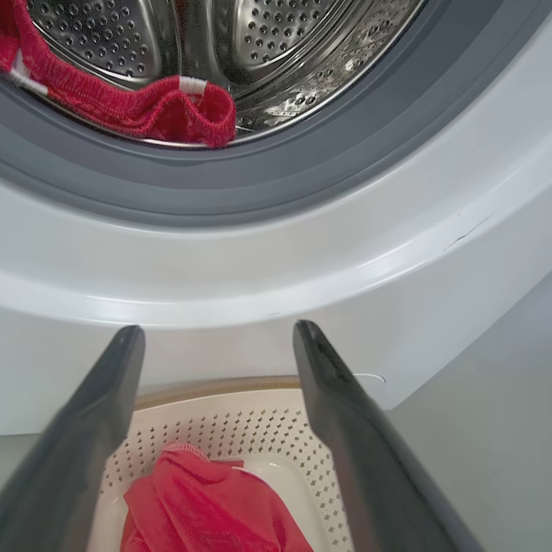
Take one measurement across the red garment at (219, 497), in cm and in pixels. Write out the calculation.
Real size ≈ 12.2 cm
Edge pixels: (124, 497), (278, 497)
Size in pixels = 278 − 124 = 154 px
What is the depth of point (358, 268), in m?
0.251
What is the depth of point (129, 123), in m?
0.223
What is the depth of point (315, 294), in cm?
25.9
